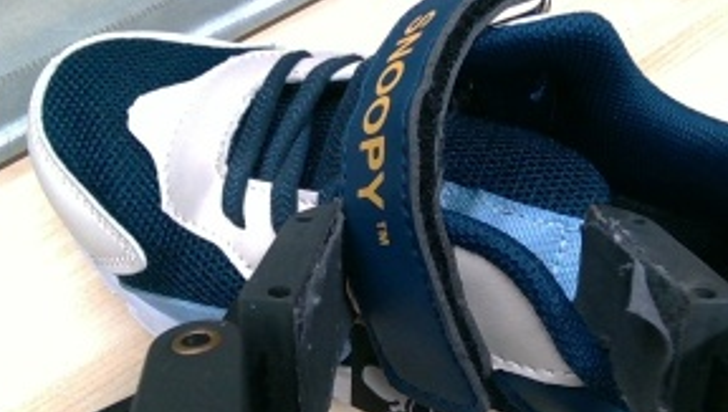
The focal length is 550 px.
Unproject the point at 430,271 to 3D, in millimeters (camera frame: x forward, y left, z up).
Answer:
(88, -11, -11)

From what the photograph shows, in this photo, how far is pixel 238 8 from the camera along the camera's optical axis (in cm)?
21.0

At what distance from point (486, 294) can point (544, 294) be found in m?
0.012

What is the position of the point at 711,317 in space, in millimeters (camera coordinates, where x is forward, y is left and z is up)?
(68, -46, -15)

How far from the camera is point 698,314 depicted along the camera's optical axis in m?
0.068

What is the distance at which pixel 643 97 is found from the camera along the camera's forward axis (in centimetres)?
12.7

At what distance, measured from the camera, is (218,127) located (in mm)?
158

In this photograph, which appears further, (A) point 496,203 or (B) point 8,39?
(B) point 8,39

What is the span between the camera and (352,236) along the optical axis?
9.7cm

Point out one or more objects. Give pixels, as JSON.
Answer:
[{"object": "navy strap", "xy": [400, 170]}]

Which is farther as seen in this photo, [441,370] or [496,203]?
[496,203]

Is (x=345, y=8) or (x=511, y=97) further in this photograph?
(x=345, y=8)

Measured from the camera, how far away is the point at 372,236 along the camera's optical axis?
9.3cm

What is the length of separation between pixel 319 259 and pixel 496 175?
2.91 inches

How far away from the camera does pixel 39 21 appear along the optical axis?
21.0 centimetres

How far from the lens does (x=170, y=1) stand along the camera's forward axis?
0.214 metres

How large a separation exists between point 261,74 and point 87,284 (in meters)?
0.085

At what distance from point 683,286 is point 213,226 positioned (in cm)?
10.6
